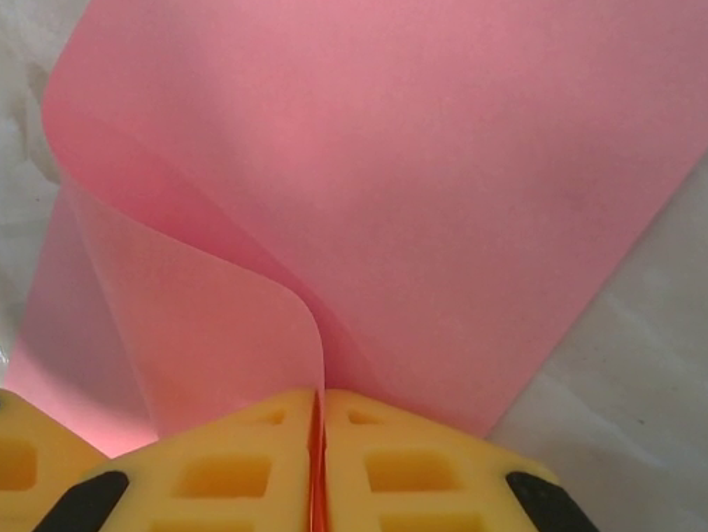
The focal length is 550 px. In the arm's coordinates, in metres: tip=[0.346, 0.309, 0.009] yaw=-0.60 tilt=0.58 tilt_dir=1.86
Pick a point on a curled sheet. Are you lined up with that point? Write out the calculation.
Curled sheet: at (430, 116)
Spot straight below the gripper: (321, 414)
Error right in the picture ≈ 0.020 m
Error up in the picture ≈ 0.049 m
Picture right, in the arm's axes = (cos(yaw), sin(yaw)) = (cos(-0.60), sin(-0.60)) = (0.825, -0.565)
Picture up, in the arm's axes = (-sin(yaw), cos(yaw)) = (0.565, 0.825)
Move = error right × picture right + error up × picture up = 0.020 × (0.825, -0.565) + 0.049 × (0.565, 0.825) = (0.044, 0.029) m
Target = tip + move = (0.346, 0.309) + (0.044, 0.029) = (0.390, 0.338) m
Length of the move = √(0.044² + 0.029²) = 0.053 m
Lined up (within 0.02 m)? 0.053 ≥ 0.02, so no
